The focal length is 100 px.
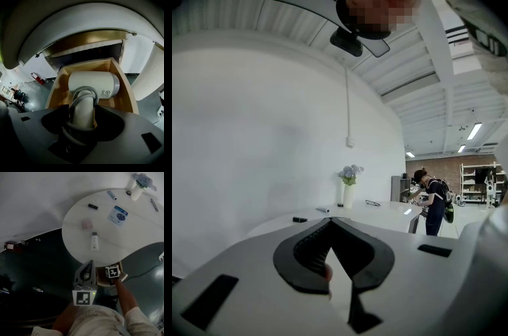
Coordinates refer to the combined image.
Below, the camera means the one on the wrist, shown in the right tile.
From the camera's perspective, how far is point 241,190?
38.8 centimetres

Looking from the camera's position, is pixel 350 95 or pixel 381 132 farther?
pixel 381 132

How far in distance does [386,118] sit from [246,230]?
2292mm

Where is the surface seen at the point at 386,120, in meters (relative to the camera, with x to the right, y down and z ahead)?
(0.883, -0.882, 1.675)

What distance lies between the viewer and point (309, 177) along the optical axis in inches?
27.81

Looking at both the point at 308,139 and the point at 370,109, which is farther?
the point at 370,109

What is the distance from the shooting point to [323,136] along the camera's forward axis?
81.1 centimetres

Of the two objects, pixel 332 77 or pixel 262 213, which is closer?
pixel 262 213

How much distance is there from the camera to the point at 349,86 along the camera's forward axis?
43.70 inches

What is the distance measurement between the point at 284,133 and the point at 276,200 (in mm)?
454

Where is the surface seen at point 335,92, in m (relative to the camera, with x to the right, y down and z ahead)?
(-0.041, -0.857, 0.960)

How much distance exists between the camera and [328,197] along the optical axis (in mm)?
795

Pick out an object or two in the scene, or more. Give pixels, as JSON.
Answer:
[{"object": "person", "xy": [434, 201]}]

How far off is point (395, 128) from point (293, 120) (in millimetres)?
2063

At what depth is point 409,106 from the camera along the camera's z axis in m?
1.807

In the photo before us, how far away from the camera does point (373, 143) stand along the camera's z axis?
49.84 inches

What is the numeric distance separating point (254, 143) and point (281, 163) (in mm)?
211

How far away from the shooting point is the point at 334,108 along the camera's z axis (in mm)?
929
